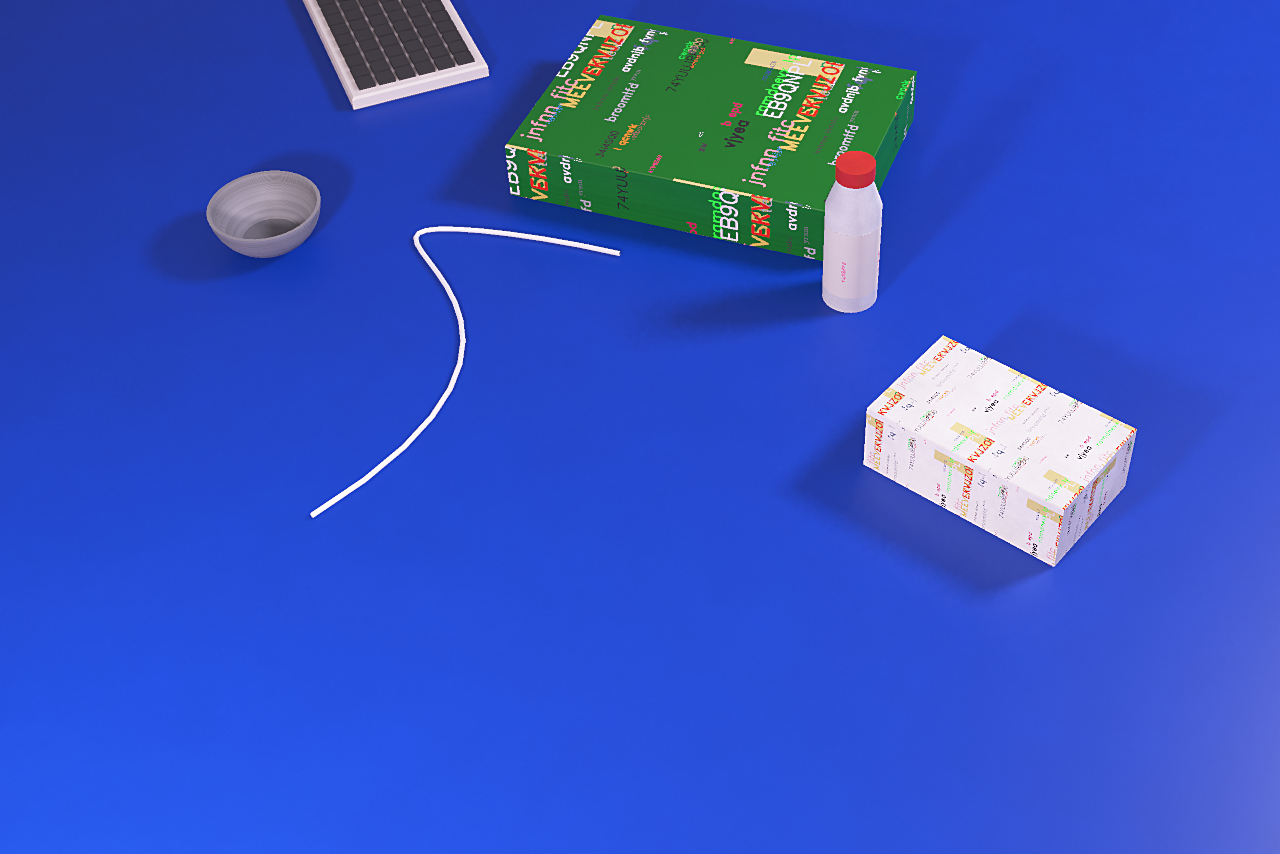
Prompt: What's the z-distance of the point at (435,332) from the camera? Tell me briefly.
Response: 1.45 m or so.

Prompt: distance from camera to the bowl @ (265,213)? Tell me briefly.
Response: About 1.56 m.

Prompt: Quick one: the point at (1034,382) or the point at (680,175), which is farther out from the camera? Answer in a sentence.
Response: I'd go with the point at (680,175).

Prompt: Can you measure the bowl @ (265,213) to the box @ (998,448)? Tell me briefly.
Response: Close to 0.67 m.

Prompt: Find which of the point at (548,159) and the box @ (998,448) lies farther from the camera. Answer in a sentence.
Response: My answer is the point at (548,159).

